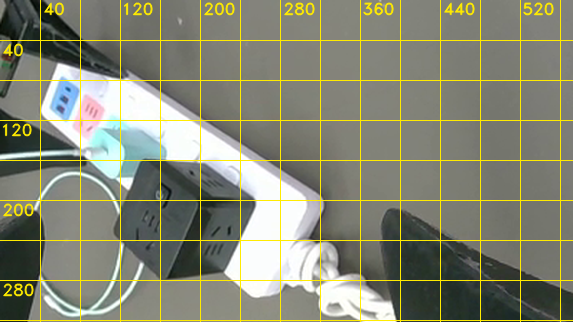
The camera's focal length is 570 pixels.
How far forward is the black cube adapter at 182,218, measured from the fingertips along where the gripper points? Around 107 mm to go.
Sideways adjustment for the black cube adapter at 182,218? Best guess: 22 mm left.
